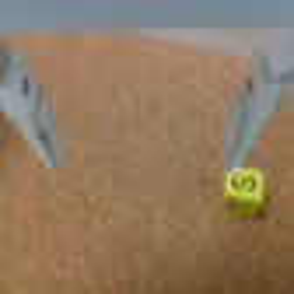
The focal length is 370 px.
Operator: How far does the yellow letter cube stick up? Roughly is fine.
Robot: 3 cm
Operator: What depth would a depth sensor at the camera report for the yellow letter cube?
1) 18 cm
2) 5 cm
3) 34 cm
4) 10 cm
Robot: 3) 34 cm
